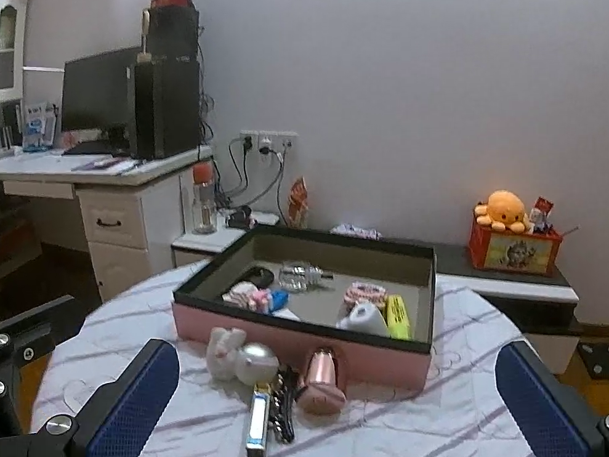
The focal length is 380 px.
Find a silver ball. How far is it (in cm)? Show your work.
Position in the image: (259, 361)
Edge pixels: (233, 364), (279, 364)
Size in pixels = 279 − 233 = 46 px
Actual size ≈ 4.2 cm
Distance from the camera = focal length × actual size ÷ size in pixels = 380 × 4.2 ÷ 46 = 34.7 cm
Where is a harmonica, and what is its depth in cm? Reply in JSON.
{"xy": [257, 422], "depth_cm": 27.8}
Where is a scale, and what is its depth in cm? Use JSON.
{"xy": [604, 360], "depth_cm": 129.9}
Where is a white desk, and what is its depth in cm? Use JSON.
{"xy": [96, 178], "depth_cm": 105.6}
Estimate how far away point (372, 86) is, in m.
1.328
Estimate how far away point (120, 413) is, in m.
0.071
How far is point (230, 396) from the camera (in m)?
0.322
